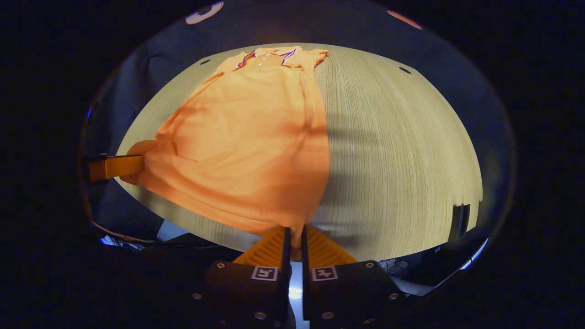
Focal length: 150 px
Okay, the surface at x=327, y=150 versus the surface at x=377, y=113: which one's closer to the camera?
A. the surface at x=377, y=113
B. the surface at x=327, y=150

B

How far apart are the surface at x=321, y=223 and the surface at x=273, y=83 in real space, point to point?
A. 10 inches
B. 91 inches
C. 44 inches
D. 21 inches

A

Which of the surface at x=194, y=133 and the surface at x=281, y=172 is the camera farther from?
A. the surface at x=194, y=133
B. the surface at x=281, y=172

A

